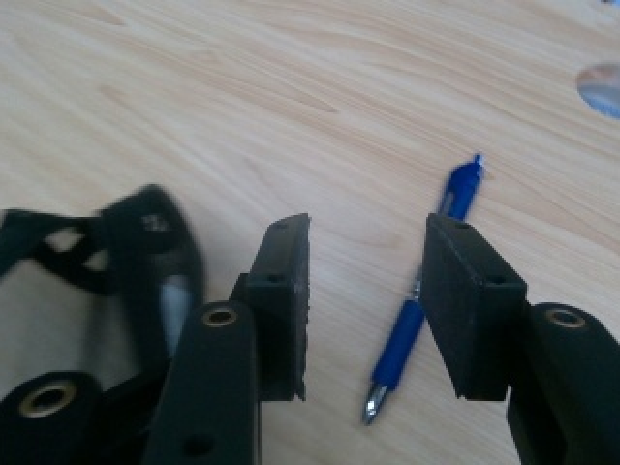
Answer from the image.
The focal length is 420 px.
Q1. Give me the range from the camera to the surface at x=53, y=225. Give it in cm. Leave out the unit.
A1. 15.5

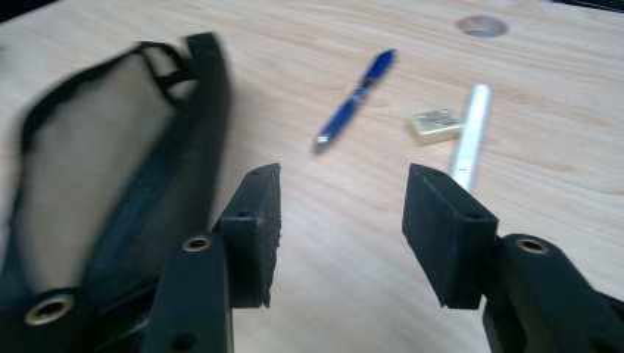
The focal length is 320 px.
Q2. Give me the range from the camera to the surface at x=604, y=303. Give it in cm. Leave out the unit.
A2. 5.3

